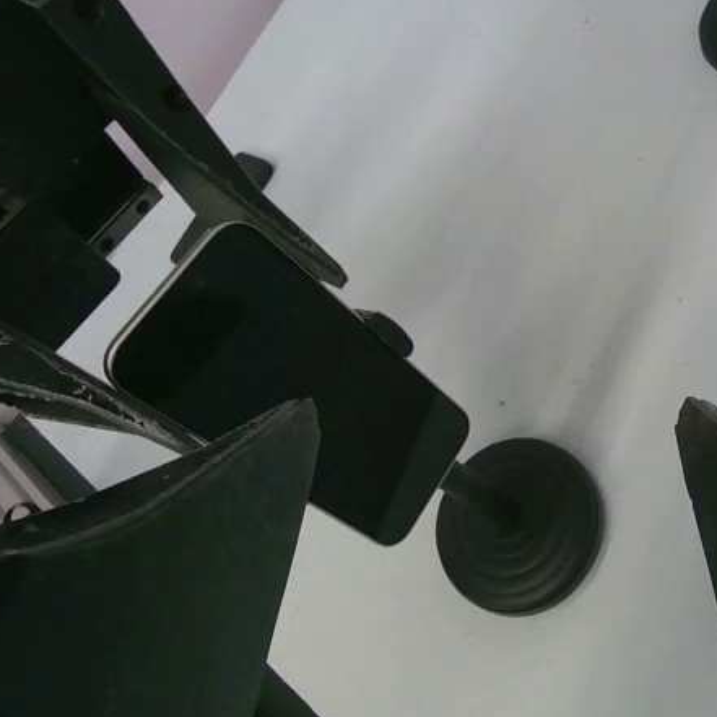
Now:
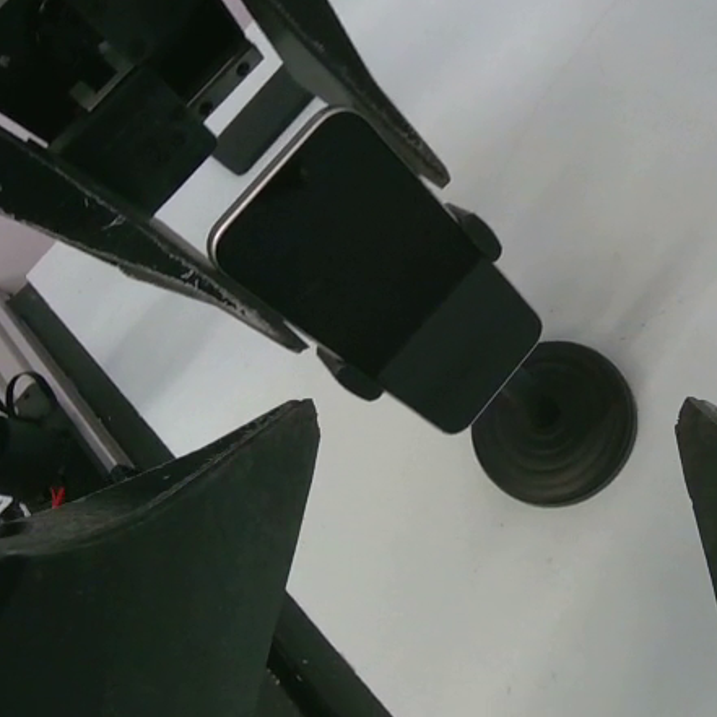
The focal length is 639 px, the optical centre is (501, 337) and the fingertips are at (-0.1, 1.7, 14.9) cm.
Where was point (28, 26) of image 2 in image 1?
out of view
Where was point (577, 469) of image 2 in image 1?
[548, 569]
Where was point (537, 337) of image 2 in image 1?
[467, 430]
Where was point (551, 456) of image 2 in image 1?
[519, 558]
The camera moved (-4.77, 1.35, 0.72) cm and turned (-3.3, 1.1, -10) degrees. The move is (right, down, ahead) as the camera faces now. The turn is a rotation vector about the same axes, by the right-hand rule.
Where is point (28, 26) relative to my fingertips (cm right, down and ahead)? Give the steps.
Match in image 1: out of view, so can't triangulate
Depth ≈ 17.8 cm
Right of the camera ≈ -13.4 cm
Down from the camera ≈ -8.8 cm
From the fingertips = (right, down, depth) - fingertips = (-13.4, -8.8, 17.8) - (-0.1, 1.7, 14.9) = (-13.3, -10.5, 2.9) cm
Between the fingers? no
